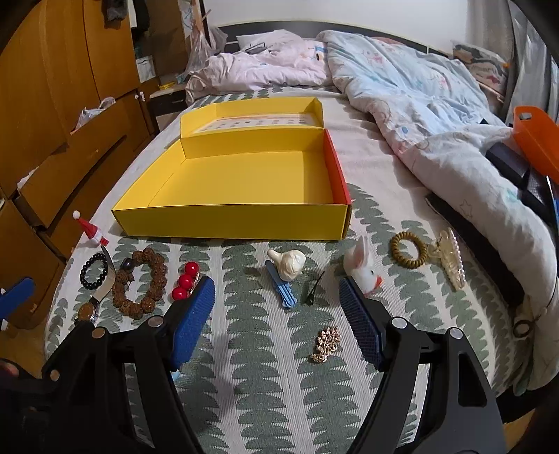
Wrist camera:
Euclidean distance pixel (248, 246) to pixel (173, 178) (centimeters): 25
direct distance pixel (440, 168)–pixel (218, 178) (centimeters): 40
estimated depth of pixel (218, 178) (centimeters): 38
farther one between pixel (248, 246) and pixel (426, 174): pixel (426, 174)
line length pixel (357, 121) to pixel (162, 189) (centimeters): 51
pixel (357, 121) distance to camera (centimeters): 51
